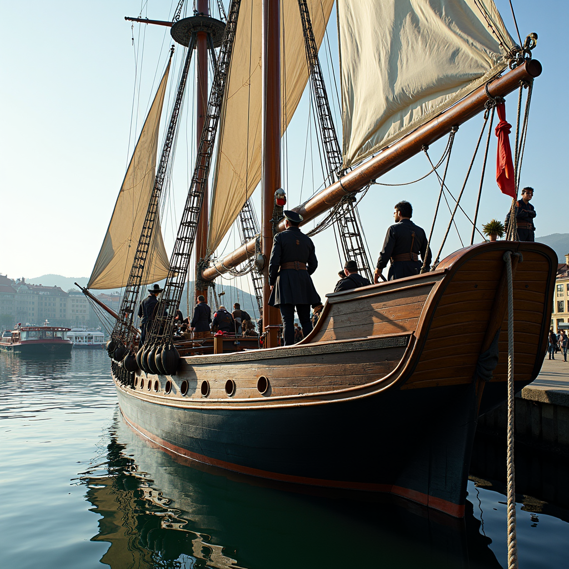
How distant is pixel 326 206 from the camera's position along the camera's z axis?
7.74 metres

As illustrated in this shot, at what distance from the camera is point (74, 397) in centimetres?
1767

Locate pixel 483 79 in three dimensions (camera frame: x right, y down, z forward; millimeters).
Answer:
(1996, -2058, 4758)

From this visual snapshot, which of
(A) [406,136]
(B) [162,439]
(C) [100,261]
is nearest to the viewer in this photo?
(A) [406,136]

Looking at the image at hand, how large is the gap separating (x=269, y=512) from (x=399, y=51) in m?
5.60

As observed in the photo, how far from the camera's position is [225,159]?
14.0m

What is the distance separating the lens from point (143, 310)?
11.2 m

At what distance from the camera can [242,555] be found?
443 centimetres

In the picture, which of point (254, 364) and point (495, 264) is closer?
point (495, 264)

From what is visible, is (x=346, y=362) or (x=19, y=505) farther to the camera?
(x=19, y=505)

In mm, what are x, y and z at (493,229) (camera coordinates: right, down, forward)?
(6176, -1620, 14016)

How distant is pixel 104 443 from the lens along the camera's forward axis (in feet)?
32.2

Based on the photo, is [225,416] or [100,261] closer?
[225,416]

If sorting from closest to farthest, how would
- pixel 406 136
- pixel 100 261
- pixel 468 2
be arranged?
pixel 468 2, pixel 406 136, pixel 100 261

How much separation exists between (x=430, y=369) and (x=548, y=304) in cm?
139

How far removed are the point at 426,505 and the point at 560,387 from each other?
469cm

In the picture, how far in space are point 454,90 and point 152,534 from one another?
5688mm

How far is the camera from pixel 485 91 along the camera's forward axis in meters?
4.74

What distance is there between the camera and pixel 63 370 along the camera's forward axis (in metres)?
32.7

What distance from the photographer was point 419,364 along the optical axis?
4.39 m

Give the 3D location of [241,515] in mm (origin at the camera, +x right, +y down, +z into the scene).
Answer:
(-486, 2612, 5344)

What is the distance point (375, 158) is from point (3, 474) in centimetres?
730

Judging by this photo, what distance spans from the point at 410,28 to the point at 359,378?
407 cm
